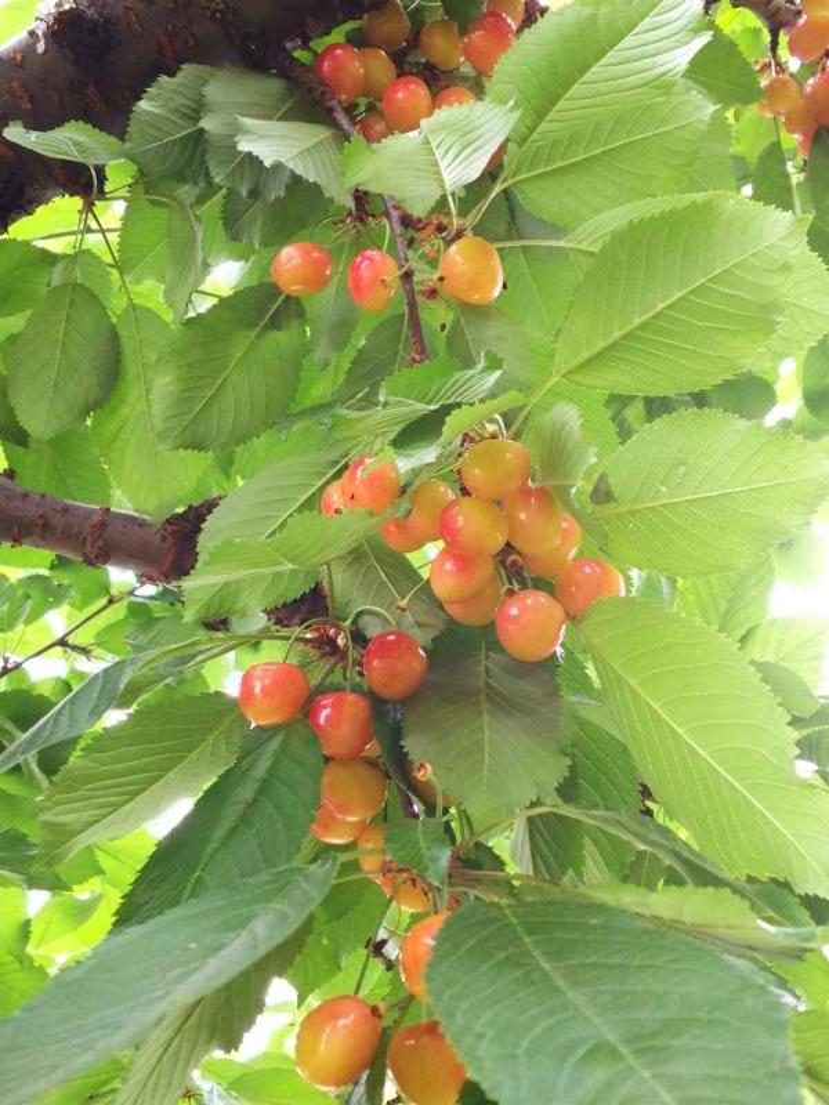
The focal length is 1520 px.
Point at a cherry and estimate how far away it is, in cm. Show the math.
Location: (337, 1042)
Edges: (311, 1084), (365, 1002)
Span in pixels = √((365 − 311)² + (1084 − 1002)²) = 98 px
True span ≈ 2.5 cm
Depth = focal length × true span / span in pixels = 1520 × 2.5 / 98 = 38.8 cm
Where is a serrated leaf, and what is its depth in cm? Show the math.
Location: (140, 772)
Edges: (40, 841), (236, 706)
Span in pixels = √((236 − 40)² + (841 − 706)²) = 238 px
True span ≈ 7.2 cm
Depth = focal length × true span / span in pixels = 1520 × 7.2 / 238 = 46.0 cm
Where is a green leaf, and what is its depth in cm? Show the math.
Location: (680, 299)
Edges: (550, 381), (802, 224)
Span in pixels = √((802 − 550)² + (381 − 224)²) = 297 px
True span ≈ 8.2 cm
Depth = focal length × true span / span in pixels = 1520 × 8.2 / 297 = 42.0 cm
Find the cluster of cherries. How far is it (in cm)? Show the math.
Location: (487, 543)
Edges: (357, 460), (586, 607)
Span in pixels = √((586 − 357)² + (607 − 460)²) = 272 px
True span ≈ 7.5 cm
Depth = focal length × true span / span in pixels = 1520 × 7.5 / 272 = 41.9 cm
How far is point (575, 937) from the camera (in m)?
0.335
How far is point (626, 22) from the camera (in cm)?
48.6
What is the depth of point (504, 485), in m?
0.416
